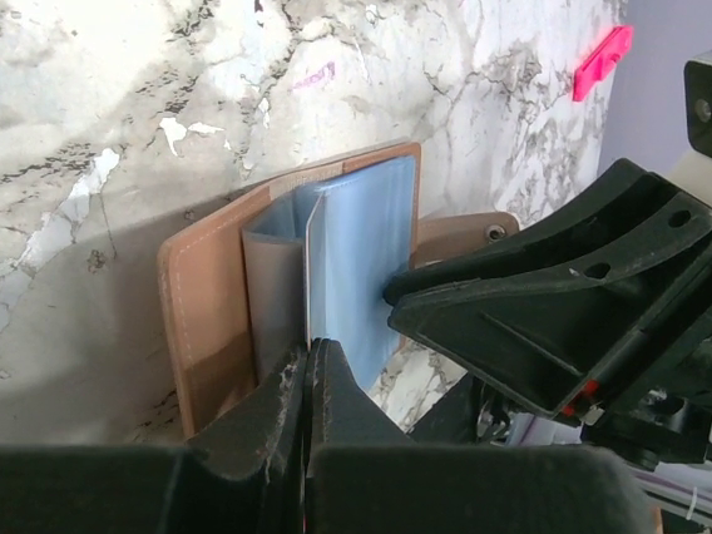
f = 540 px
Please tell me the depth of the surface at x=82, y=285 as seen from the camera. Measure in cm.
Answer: About 12.5 cm.
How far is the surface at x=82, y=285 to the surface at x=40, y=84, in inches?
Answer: About 1.8 in.
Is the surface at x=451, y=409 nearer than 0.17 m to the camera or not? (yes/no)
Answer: No.
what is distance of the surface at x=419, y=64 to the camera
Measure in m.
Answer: About 0.241 m.
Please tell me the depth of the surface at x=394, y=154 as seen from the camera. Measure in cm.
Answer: About 23.2 cm.
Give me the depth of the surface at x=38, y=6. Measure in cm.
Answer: About 10.6 cm.
